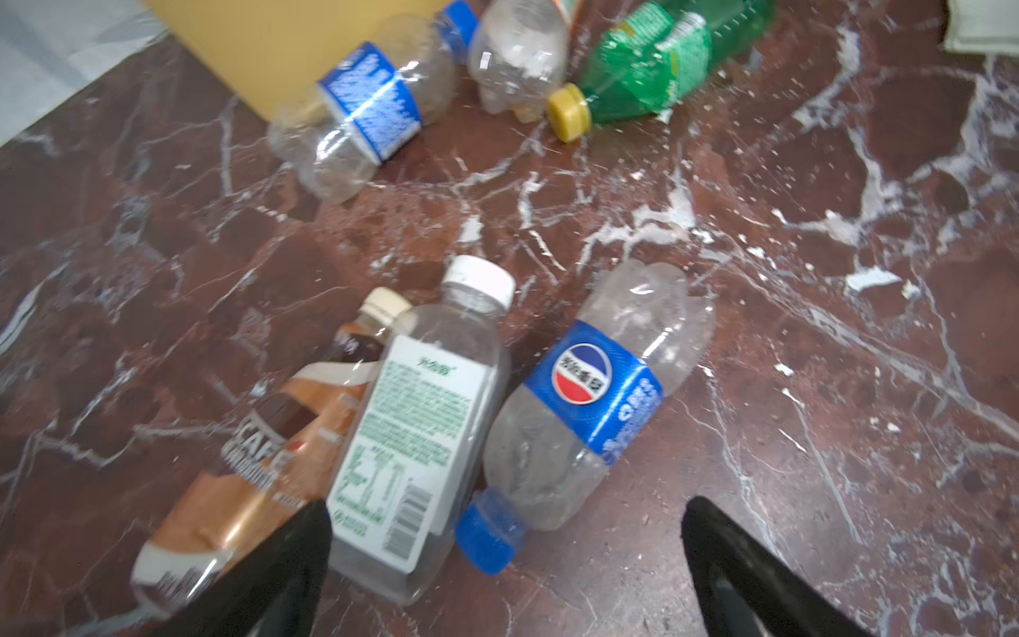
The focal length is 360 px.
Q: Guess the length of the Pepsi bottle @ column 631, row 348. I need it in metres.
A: 0.154 m
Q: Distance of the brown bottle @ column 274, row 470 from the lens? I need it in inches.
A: 6.5 in
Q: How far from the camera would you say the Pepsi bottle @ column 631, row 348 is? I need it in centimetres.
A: 15.7 cm
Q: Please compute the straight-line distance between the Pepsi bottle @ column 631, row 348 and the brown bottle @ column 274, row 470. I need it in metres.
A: 0.171 m
